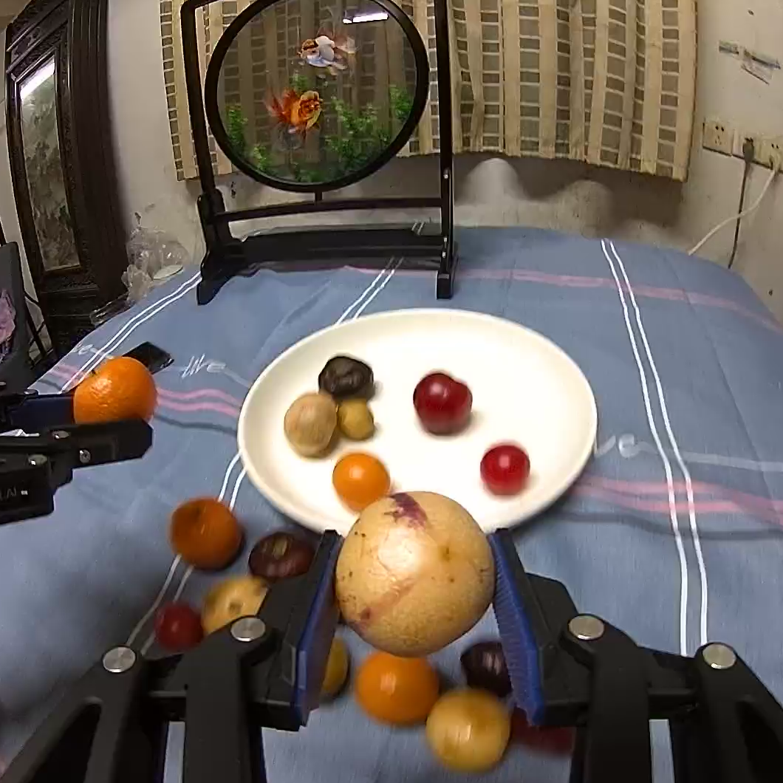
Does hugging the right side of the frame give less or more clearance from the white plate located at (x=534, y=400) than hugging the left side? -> less
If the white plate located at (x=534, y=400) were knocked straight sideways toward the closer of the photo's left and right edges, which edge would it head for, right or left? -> right
